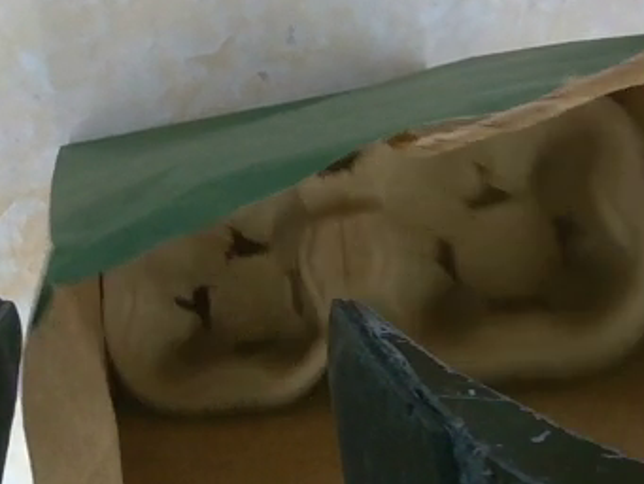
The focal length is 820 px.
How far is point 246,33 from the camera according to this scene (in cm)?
42.6

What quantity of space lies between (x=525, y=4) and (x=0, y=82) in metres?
0.289

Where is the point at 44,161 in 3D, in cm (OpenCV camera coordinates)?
(-14.2, -4.1, 39.8)

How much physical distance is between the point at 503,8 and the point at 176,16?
18.2 centimetres

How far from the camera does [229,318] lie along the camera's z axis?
0.350 m

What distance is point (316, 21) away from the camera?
1.434 feet

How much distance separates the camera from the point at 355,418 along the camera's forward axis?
0.437ft

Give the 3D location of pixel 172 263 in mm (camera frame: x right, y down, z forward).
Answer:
(-70, 10, 375)

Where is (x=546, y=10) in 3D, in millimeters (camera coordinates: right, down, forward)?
(122, -129, 479)

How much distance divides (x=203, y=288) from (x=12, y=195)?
0.120 metres

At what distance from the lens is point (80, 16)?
397mm

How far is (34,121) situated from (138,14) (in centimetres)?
7.7

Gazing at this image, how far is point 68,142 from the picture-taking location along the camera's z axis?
0.401 m

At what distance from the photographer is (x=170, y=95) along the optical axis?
416 millimetres

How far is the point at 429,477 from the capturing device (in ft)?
0.317

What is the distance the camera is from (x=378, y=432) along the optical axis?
0.391 ft

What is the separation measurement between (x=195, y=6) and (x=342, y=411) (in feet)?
1.052
